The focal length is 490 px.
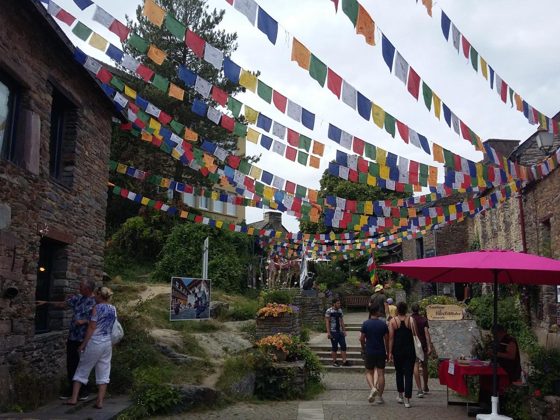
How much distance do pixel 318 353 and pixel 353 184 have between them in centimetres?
2191

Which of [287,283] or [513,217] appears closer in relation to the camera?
[513,217]

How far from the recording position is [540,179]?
13289mm

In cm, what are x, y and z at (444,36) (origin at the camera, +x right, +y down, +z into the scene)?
(183, -193, 549)

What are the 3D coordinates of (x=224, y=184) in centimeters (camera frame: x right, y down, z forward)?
(-129, -59, 1156)

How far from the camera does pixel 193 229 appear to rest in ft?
64.4

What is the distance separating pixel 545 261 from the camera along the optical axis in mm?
6156

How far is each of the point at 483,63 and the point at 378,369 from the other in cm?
489

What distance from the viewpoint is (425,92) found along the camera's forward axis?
255 inches

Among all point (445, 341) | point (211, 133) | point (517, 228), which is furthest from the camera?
point (211, 133)

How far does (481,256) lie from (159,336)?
6.94 meters

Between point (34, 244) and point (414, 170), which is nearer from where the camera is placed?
point (34, 244)

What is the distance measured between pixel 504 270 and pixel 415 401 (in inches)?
113

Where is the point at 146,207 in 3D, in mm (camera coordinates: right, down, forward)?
(-5618, -124, 20828)

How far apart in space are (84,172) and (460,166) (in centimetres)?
665

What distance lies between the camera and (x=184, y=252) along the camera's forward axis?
19.0 m

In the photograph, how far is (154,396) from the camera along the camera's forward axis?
682 cm

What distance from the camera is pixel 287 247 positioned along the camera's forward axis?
2420 centimetres

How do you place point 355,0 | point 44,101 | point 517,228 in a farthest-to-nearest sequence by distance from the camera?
point 517,228, point 44,101, point 355,0

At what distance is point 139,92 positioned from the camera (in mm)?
18359

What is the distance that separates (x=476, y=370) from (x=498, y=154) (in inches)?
153

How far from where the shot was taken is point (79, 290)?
27.4 ft
